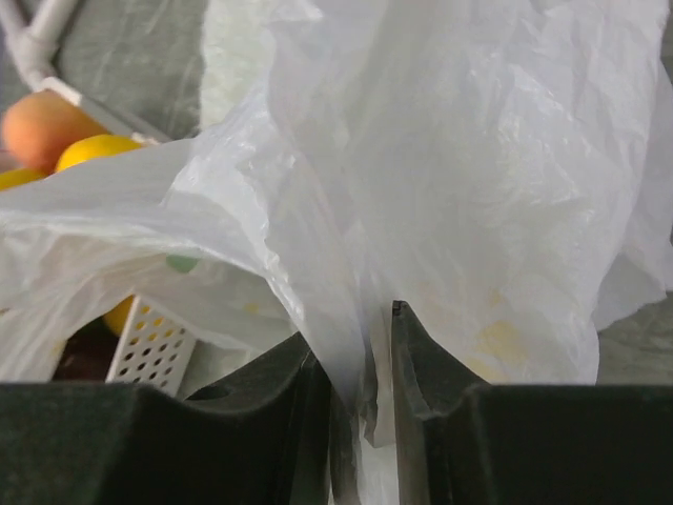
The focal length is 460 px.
(1) I want to know how far the bag @ [478, 158] is from the camera.
Solution: 20.1 cm
(2) How far does the orange fruit @ [40, 126] lie from the point of view of this shot?
Solution: 38.5 cm
(3) Is the spot at pixel [6, 22] more distant from the camera than 100 cm? Reply YES or NO.
Solution: NO
(4) Tell me whether the spot at pixel [478, 174] is closer to the camera than the spot at pixel [70, 75]. Reply YES or NO.
Solution: YES
(5) The spot at pixel [640, 289] closer than the spot at pixel [504, 419]? Reply YES or NO.
Solution: NO
